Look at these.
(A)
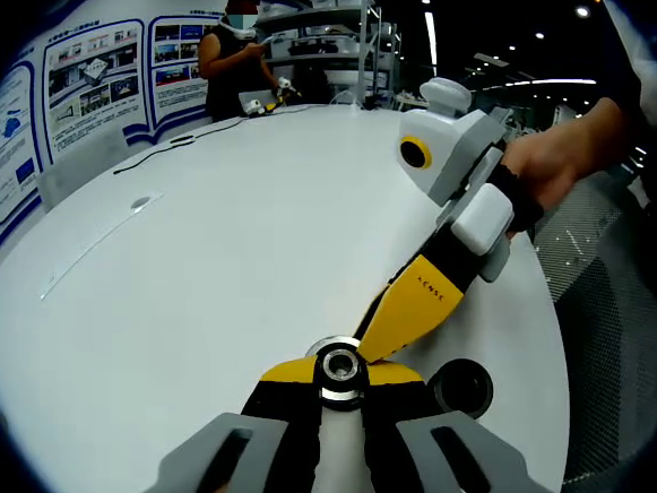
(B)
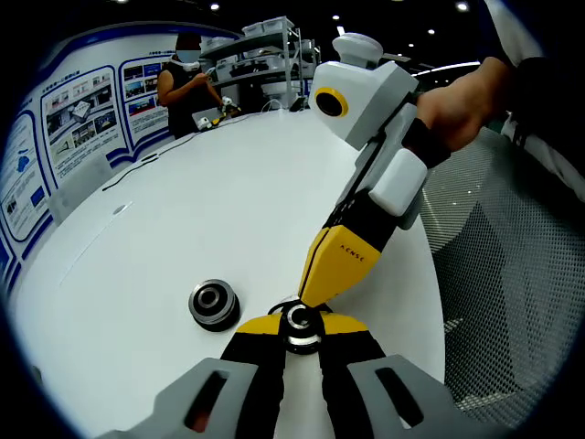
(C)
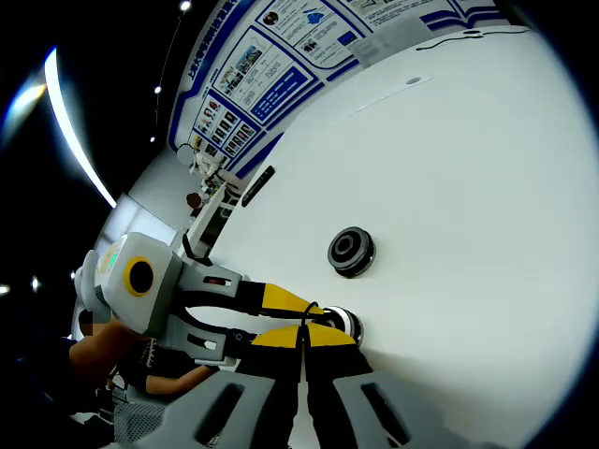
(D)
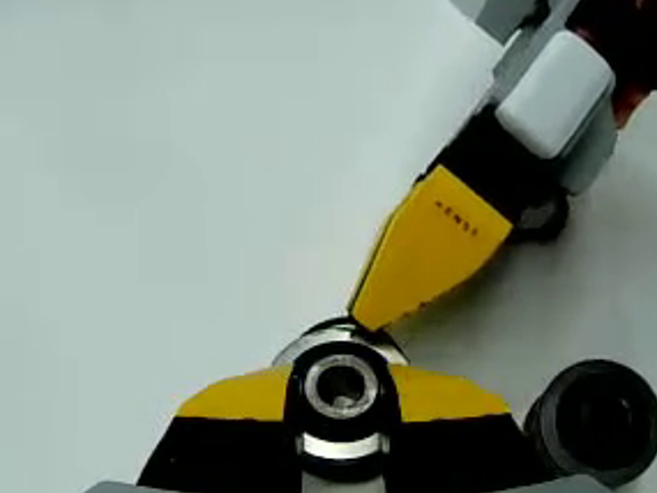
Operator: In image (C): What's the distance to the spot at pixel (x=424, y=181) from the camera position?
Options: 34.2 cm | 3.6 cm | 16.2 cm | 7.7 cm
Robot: 16.2 cm
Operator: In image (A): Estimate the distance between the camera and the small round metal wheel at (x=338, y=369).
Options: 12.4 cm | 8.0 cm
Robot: 12.4 cm
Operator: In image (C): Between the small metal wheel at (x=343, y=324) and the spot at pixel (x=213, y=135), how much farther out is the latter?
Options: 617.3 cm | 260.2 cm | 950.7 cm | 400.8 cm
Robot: 260.2 cm
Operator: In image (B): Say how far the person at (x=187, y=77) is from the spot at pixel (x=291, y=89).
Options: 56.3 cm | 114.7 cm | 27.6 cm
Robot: 114.7 cm
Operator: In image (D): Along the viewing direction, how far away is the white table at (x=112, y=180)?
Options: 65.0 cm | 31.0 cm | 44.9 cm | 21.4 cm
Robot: 21.4 cm
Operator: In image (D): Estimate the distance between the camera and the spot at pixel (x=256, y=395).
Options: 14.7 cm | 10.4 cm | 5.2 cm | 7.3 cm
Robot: 10.4 cm
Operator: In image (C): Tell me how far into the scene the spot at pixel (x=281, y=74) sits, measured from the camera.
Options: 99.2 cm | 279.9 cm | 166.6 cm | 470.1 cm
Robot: 166.6 cm
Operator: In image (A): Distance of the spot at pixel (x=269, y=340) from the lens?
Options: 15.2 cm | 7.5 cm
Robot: 15.2 cm
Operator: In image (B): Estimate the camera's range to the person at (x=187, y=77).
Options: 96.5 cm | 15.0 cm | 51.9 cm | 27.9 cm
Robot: 96.5 cm
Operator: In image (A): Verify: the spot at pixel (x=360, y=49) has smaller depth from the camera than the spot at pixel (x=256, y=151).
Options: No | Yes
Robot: No
